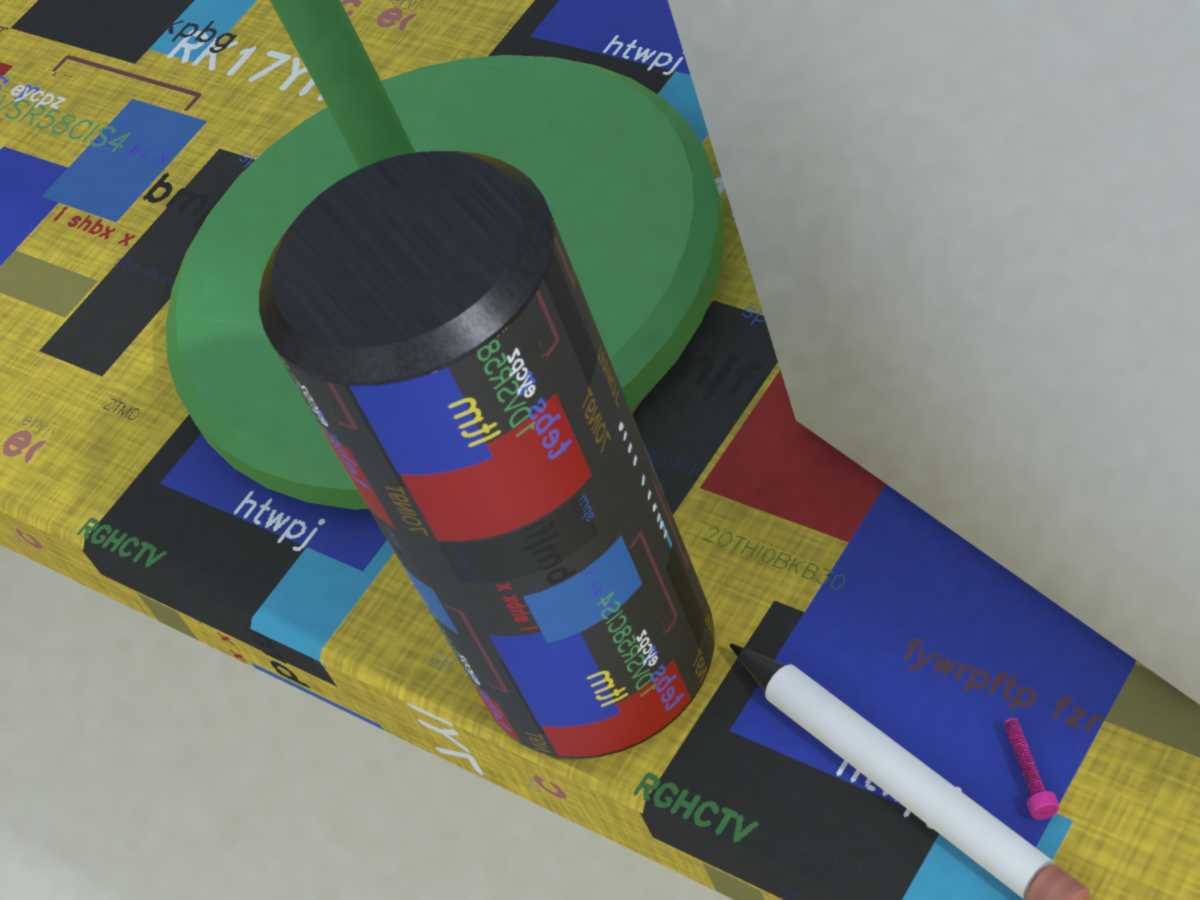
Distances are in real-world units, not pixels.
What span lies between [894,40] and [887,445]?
0.133 meters

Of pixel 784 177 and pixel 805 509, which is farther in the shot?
pixel 805 509

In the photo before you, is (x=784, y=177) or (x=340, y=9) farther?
(x=340, y=9)

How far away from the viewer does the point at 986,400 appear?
0.384 meters

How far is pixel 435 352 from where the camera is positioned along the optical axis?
333 millimetres

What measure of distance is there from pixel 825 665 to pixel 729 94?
4.91 inches

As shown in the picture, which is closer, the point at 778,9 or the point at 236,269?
the point at 778,9

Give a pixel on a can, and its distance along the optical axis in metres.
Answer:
(493, 444), 0.350 metres

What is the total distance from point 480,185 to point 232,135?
0.263 meters

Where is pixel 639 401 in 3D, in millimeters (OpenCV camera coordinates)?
(9, -11, 485)

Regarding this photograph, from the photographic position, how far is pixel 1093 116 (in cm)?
29.3

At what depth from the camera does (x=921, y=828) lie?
1.325ft

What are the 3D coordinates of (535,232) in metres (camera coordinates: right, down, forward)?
(-0.011, -0.036, 0.343)

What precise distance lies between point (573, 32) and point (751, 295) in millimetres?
122

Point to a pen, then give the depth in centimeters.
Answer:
[912, 783], 40.1 centimeters

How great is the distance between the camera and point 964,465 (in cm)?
41.3

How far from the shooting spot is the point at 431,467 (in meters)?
0.352

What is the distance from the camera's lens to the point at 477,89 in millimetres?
550

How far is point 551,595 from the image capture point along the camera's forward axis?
0.384 metres
